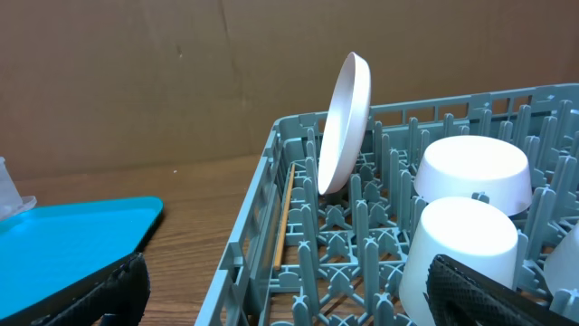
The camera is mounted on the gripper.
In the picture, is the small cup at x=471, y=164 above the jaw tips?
yes
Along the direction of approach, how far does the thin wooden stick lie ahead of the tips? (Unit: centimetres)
34.5
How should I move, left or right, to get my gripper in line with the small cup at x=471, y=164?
right
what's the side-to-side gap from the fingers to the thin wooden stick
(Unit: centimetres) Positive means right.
+0.4
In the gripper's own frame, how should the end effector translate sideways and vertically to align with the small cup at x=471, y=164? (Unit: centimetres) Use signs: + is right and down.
(+19.1, +5.8)
